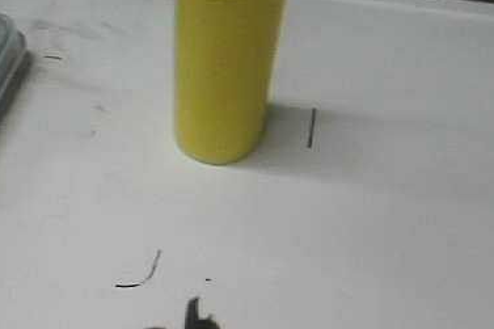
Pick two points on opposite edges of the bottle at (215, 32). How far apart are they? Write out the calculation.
Physical size ≈ 5.8 cm
Edge pixels: (176, 32), (278, 32)
Size in the image = 278 - 176 = 102 px
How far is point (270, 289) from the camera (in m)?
0.393
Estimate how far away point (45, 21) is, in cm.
53.4
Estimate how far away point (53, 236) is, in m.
0.415
